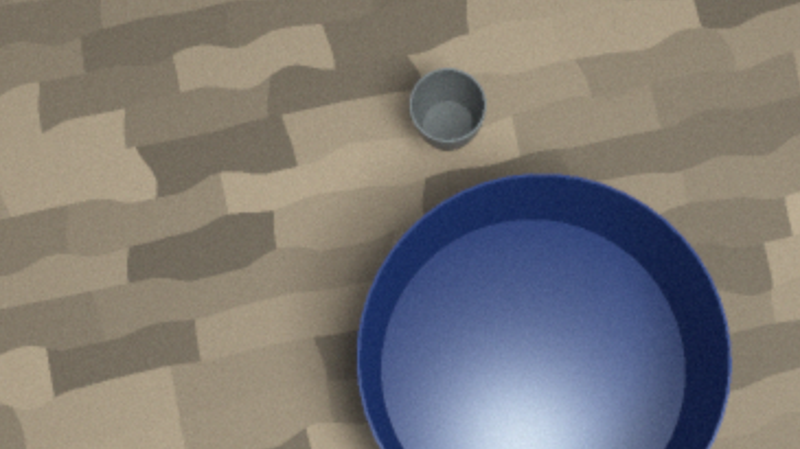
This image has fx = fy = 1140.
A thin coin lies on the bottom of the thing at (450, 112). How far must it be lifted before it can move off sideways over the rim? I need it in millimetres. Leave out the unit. 47
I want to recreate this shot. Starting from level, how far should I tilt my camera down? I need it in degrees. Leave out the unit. 78
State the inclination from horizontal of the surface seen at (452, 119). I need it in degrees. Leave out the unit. 0
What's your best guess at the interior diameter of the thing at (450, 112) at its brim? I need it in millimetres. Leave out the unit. 49
